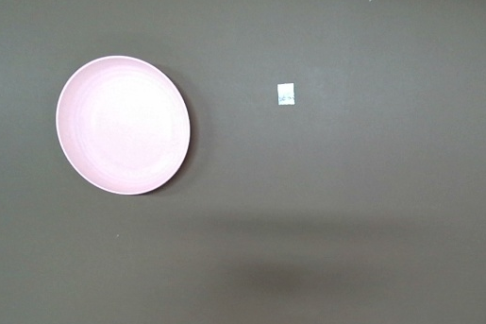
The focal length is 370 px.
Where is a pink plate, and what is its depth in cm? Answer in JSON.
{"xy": [122, 115], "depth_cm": 55.3}
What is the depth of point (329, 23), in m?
0.524
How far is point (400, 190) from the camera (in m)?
0.565
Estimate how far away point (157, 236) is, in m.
0.590
